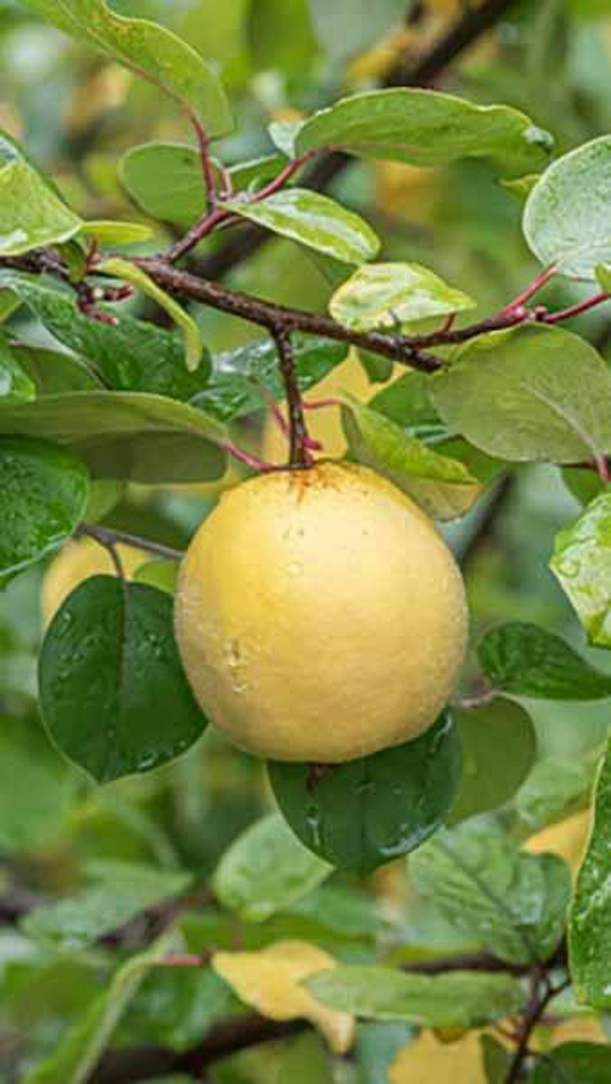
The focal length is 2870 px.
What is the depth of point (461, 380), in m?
0.771
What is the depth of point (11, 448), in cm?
78.0
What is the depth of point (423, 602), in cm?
75.6
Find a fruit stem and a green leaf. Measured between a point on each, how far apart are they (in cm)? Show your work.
Fruit stem: at (293, 401), depth ≈ 77.4 cm
Green leaf: at (427, 130), depth ≈ 79.1 cm
Gap across the image ≈ 8.4 cm
Depth gap = 79.1 − 77.4 = 1.7 cm
Distance = √(gap across the image² + depth gap²) = √(8.4² + 1.7²) = 8.6 cm
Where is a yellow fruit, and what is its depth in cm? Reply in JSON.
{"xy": [320, 615], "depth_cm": 74.3}
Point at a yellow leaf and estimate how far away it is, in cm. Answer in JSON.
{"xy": [284, 987], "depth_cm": 102.4}
